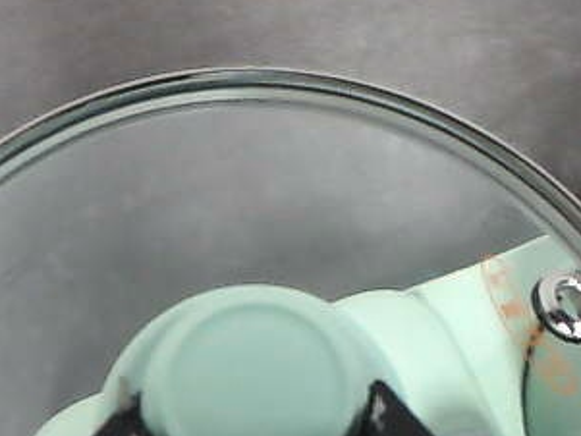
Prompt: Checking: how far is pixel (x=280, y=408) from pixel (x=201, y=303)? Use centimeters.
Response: 1.8 cm

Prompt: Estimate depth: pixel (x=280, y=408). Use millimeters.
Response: 112 mm

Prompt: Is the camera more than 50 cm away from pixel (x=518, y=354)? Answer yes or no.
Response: No

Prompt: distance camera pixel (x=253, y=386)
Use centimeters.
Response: 11.3 cm

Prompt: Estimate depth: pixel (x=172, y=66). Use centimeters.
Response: 46.0 cm

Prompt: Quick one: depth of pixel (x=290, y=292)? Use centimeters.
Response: 12.1 cm

